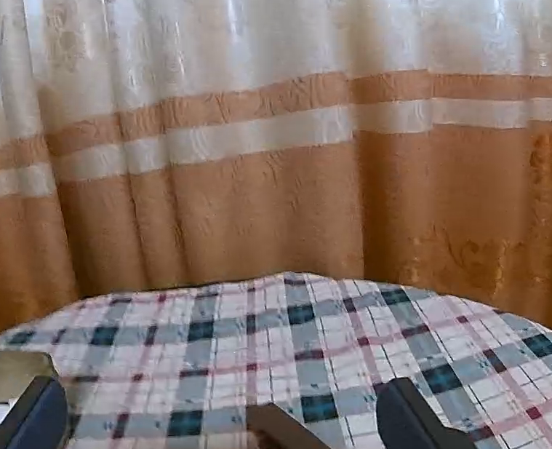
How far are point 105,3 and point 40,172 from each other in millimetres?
193

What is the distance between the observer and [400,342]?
30.3cm

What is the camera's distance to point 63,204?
46.0 centimetres

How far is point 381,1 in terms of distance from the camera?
1.373 feet

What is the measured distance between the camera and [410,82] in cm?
43.3

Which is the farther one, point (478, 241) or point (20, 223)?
point (478, 241)

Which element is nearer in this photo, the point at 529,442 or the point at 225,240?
the point at 529,442

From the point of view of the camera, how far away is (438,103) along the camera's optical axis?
0.518 meters

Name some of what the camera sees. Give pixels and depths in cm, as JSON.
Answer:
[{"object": "checked tablecloth", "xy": [468, 383], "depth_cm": 25.0}]

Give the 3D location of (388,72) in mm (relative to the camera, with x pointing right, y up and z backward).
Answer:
(120, 158, -438)

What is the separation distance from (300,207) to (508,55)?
33.1cm

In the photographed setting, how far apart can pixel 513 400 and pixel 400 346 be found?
0.308ft

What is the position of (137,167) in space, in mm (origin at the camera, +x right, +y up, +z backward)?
(-140, 60, -440)

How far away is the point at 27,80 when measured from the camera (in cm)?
40.1

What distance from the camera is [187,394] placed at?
10.83 inches

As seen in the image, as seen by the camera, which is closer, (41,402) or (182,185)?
(41,402)

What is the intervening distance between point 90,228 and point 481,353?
40.3cm

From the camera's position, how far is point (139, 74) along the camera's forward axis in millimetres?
416
